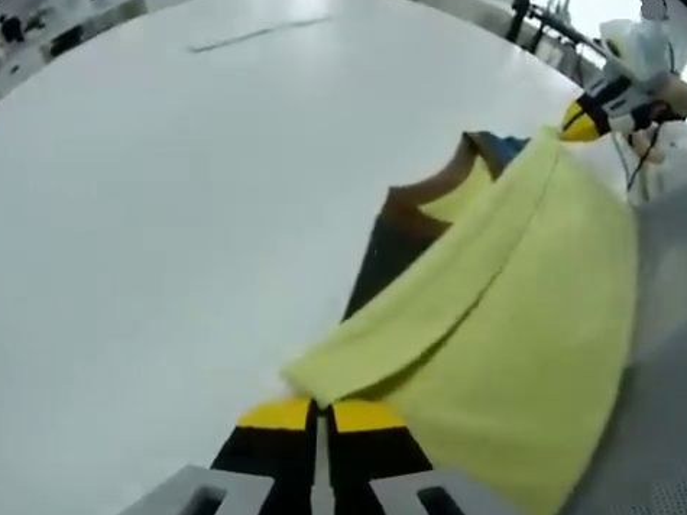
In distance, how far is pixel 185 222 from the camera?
0.17 metres

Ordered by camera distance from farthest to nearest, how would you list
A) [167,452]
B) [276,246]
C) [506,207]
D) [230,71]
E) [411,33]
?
[411,33]
[230,71]
[506,207]
[276,246]
[167,452]

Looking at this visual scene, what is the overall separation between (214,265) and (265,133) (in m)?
0.12

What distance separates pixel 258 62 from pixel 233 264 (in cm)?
28.0

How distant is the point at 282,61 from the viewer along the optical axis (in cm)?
30.9

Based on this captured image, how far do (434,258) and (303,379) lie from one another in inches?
3.84

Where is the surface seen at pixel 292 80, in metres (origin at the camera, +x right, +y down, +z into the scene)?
(-0.049, -0.186, 0.280)

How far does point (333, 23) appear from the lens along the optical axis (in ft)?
1.39

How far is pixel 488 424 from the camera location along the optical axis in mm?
118

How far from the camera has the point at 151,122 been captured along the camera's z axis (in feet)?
0.76

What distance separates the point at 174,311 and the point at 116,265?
0.06m

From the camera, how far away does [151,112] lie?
0.785ft

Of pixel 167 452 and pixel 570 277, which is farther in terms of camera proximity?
pixel 570 277

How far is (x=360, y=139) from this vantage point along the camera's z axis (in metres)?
0.23

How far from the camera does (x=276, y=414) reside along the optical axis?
94mm

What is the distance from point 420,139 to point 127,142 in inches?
10.20

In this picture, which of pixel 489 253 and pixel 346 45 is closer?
pixel 489 253

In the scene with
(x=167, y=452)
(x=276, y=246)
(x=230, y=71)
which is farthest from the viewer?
(x=230, y=71)

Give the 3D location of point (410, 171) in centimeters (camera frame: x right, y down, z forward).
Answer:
(5.0, -6.3, 21.7)

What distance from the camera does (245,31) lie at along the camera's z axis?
381 millimetres

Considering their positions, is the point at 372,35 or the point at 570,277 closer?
the point at 570,277

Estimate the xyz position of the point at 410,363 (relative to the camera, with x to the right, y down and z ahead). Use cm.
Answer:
(3.1, 4.8, 13.3)

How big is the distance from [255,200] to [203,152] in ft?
0.23
